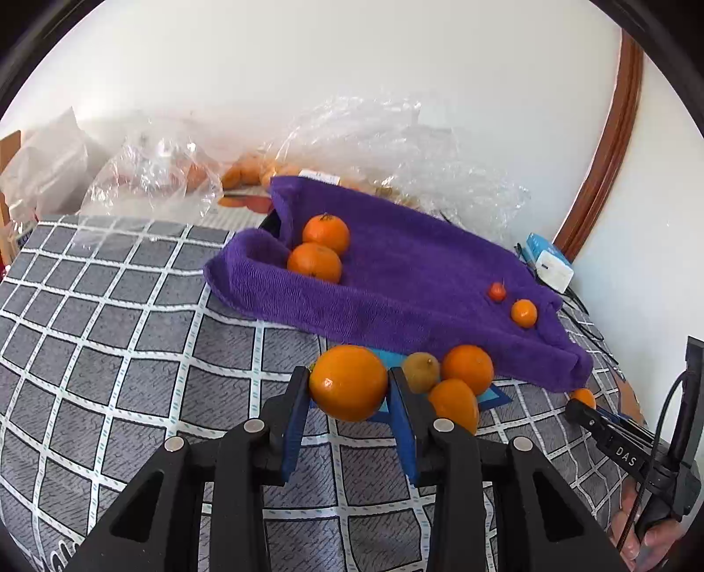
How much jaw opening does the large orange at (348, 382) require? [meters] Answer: Close to 0.030 metres.
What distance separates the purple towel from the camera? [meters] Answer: It's roughly 0.266 metres from the lens.
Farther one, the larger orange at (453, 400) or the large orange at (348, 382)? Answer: The farther one is the larger orange.
